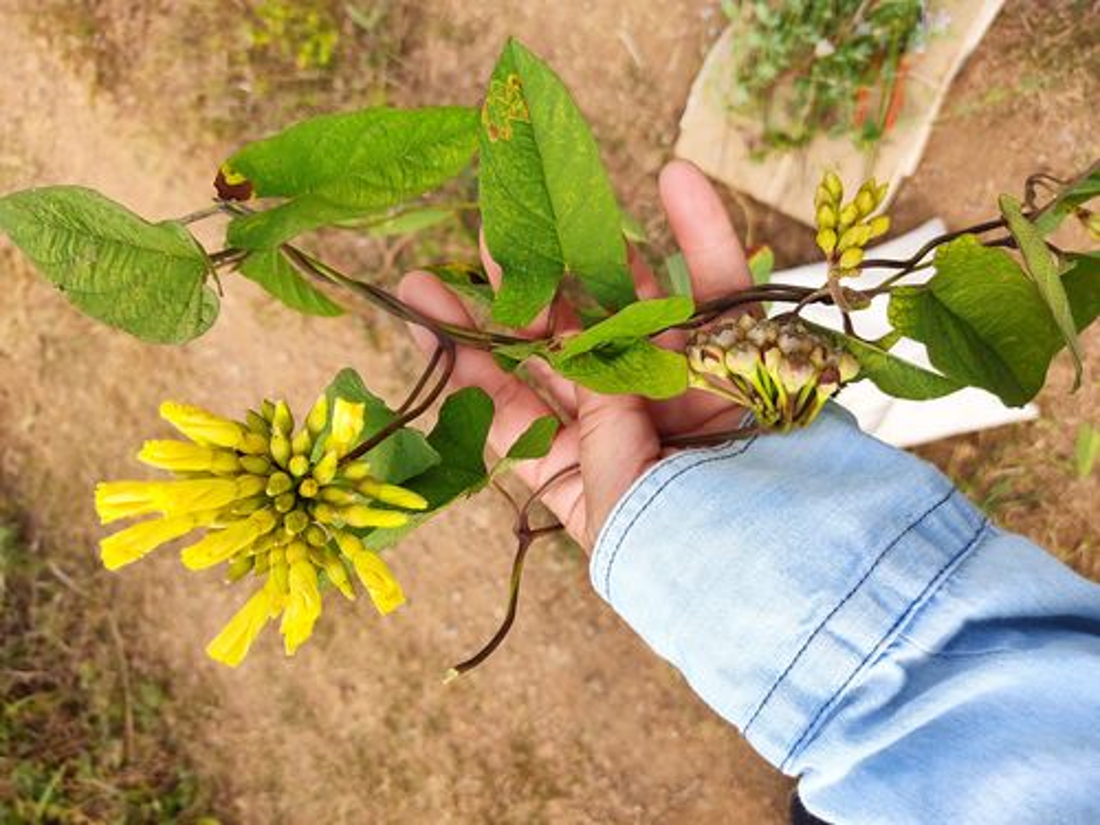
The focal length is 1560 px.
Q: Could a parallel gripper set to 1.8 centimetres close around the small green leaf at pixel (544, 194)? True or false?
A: false
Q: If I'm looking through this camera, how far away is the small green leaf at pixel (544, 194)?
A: ~49.3 centimetres
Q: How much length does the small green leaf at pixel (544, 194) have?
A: ~8.1 centimetres
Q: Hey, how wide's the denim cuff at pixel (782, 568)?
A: ~12.2 centimetres
